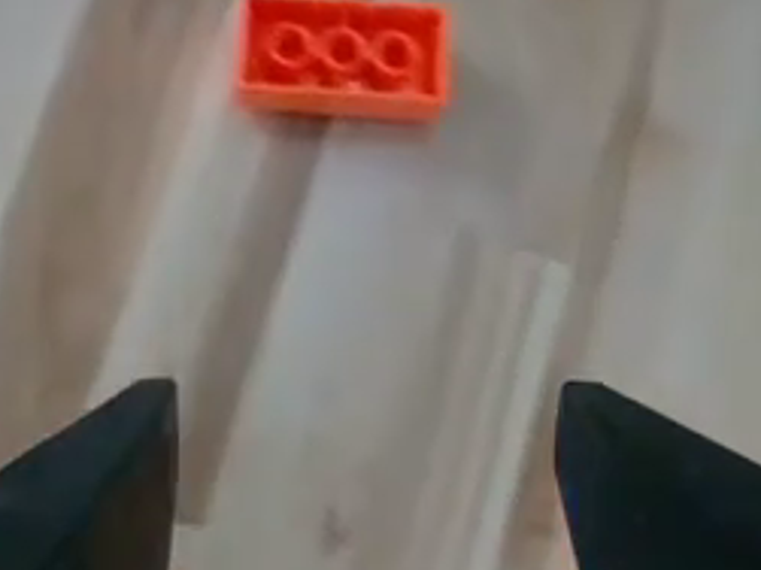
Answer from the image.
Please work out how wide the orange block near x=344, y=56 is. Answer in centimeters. 3.5 cm
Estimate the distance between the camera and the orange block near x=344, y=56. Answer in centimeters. 30.5 cm
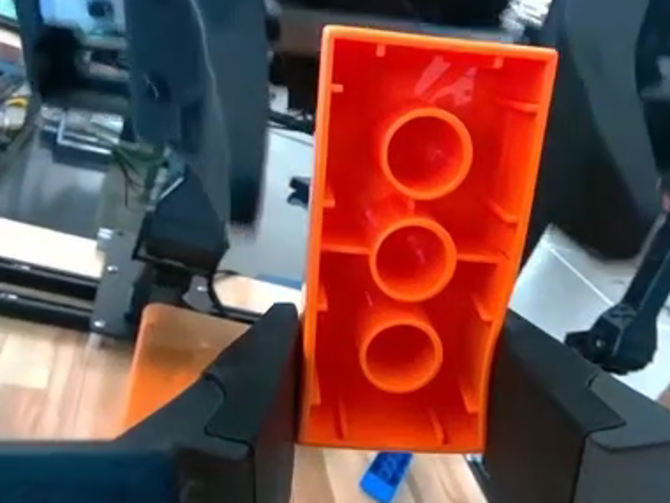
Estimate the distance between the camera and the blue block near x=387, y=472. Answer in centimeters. 54.3 cm
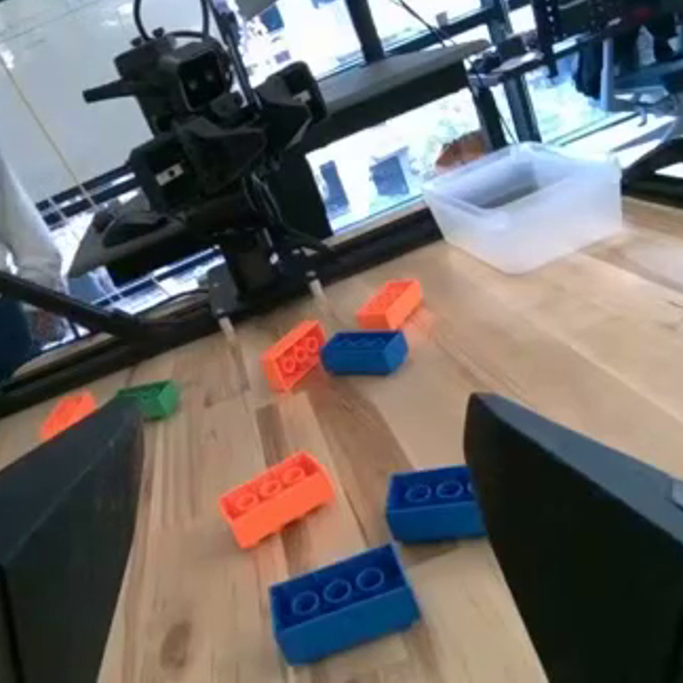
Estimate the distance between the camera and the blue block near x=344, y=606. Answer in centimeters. 30.9 cm
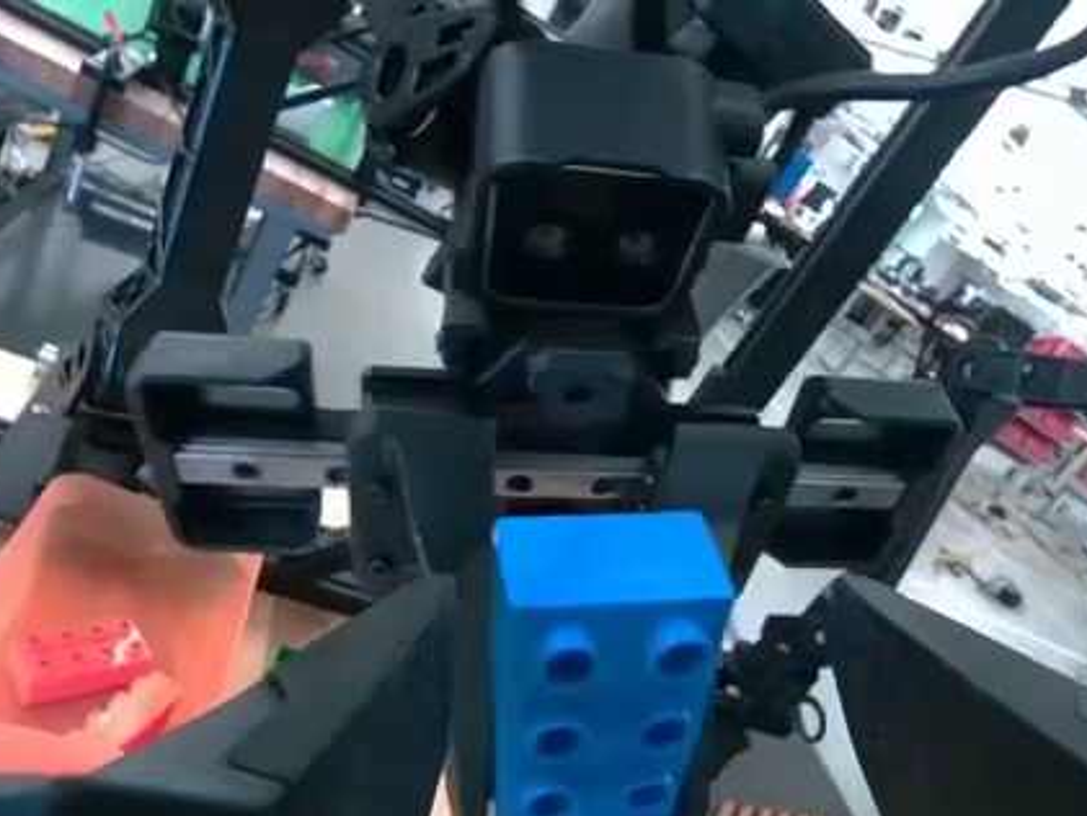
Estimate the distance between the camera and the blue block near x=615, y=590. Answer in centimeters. 11.4 cm
